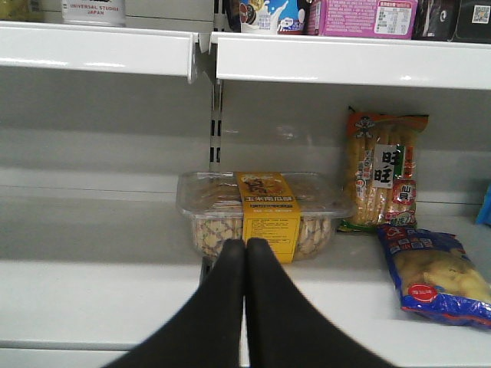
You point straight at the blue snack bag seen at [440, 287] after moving 0.221 m right and 0.206 m down.
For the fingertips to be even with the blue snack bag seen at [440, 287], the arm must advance 0.253 m.
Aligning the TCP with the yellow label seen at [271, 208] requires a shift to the right.
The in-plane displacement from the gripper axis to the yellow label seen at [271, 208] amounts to 0.035 m right and 0.144 m down.
